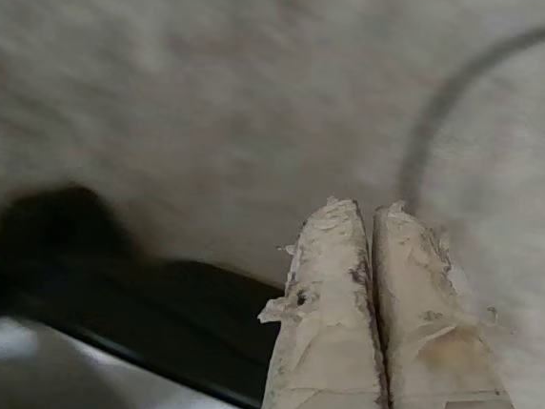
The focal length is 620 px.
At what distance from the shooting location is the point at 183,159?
1.884 feet

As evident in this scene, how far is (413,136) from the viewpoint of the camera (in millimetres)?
518

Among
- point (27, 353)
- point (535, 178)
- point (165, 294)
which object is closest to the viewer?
point (27, 353)

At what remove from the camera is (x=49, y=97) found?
574 mm

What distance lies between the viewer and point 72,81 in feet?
1.85

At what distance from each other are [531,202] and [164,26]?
341 mm

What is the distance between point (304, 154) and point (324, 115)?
40 mm

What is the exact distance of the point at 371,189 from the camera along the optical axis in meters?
0.55

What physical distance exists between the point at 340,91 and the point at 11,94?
0.971ft

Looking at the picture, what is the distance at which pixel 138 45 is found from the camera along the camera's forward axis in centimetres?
53.8

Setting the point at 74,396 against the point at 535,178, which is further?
the point at 535,178

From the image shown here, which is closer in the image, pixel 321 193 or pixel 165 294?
pixel 165 294

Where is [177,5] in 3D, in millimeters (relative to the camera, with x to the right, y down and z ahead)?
(-75, -158, 518)

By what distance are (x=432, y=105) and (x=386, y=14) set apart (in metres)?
0.08

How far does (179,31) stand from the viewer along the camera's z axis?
52.7 centimetres

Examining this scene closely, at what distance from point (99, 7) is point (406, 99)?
0.26 m

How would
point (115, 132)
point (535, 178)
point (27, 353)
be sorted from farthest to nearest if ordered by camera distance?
1. point (115, 132)
2. point (535, 178)
3. point (27, 353)

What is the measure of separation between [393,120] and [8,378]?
0.34m

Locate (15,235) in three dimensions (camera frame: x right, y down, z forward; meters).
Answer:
(-0.212, 0.027, 0.526)

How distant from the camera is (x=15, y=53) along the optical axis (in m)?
0.56

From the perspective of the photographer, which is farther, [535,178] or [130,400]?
[535,178]

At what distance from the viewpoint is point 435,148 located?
0.52 metres

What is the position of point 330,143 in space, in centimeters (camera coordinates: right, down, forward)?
(5.0, -5.1, 53.7)
